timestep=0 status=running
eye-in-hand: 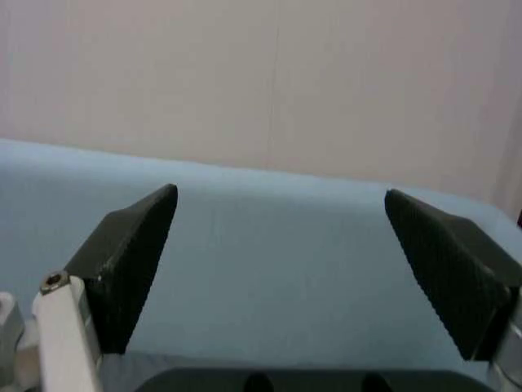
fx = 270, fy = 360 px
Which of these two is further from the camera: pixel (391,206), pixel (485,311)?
pixel (391,206)
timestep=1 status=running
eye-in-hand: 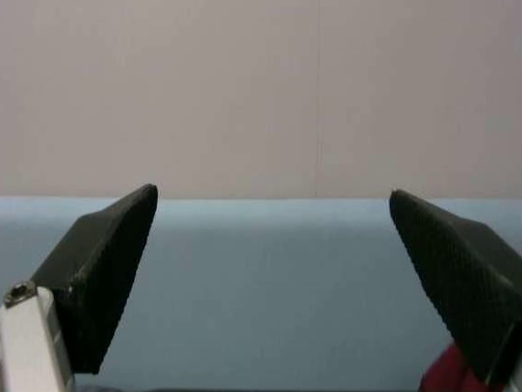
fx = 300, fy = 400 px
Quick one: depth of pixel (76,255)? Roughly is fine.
80 mm
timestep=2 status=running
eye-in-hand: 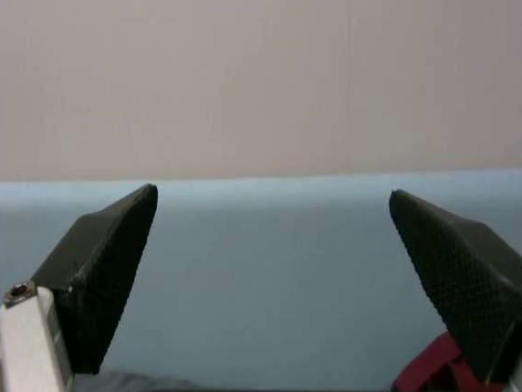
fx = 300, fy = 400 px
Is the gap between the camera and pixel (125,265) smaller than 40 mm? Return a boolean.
false
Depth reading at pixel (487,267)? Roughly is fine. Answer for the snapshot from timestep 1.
79 mm
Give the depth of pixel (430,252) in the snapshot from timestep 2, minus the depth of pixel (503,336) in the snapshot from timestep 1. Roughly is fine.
26 mm
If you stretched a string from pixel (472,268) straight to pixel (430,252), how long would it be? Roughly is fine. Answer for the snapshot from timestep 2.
17 mm
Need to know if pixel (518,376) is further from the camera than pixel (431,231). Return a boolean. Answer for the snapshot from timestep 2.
false
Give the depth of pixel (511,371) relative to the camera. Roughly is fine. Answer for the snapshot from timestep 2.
79 mm
